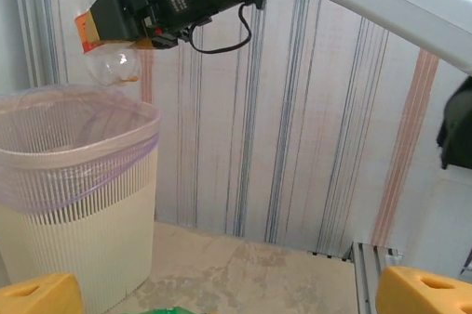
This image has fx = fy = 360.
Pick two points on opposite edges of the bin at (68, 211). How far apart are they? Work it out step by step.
Physical size ≈ 38.1 cm
Opposite edges: (43, 87), (122, 300)
Size in the image = sqrt((122 - 43)^2 + (300 - 87)^2) = 227 px
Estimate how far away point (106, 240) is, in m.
0.516
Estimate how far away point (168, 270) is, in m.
0.669
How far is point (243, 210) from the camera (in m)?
0.820
